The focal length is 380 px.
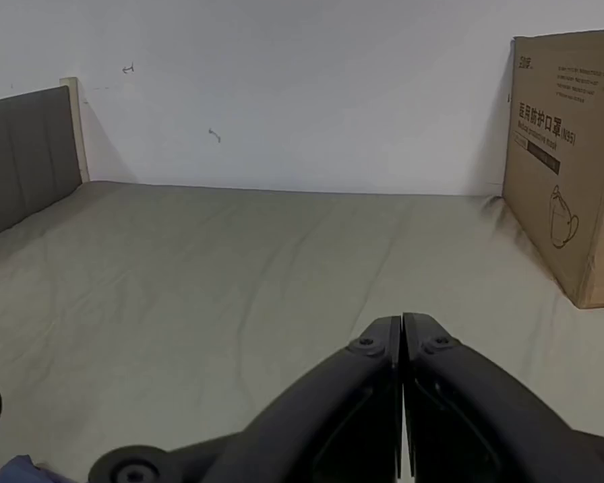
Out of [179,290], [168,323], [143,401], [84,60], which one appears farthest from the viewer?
[84,60]

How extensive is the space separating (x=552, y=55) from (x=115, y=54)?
4.403 ft

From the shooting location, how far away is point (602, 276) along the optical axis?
0.526 meters

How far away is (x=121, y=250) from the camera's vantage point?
87.7 cm

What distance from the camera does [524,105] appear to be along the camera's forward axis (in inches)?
32.74

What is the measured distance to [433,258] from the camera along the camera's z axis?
0.783 m

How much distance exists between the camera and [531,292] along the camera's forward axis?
2.071ft

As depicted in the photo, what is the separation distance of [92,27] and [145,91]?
13.45 inches

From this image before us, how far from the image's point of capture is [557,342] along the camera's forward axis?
505mm

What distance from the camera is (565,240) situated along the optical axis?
2.046 ft

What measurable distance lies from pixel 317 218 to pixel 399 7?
0.631m

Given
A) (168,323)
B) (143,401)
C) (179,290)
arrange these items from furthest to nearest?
(179,290) → (168,323) → (143,401)

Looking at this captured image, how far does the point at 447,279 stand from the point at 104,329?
0.634 meters

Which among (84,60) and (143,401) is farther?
(84,60)

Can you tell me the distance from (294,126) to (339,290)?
61.1 centimetres

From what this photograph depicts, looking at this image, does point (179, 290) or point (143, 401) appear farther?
point (179, 290)

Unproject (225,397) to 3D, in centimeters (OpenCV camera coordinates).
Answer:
(-11.2, 21.3, 50.8)

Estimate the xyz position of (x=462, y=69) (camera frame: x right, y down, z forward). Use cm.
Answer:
(44.5, -48.7, 94.1)

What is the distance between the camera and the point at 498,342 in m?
0.537

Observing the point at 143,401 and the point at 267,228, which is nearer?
the point at 143,401

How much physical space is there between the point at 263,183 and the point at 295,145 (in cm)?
17.0

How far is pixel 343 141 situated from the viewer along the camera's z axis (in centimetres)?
111.9

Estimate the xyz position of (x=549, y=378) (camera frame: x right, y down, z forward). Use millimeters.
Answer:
(327, 215, 450)
